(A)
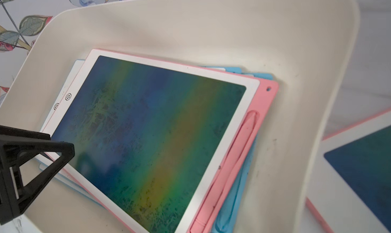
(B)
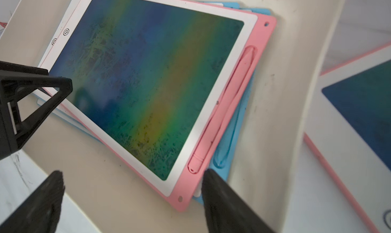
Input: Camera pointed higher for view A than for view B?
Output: yes
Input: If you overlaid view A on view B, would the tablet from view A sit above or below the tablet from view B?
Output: below
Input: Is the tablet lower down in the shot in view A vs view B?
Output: yes
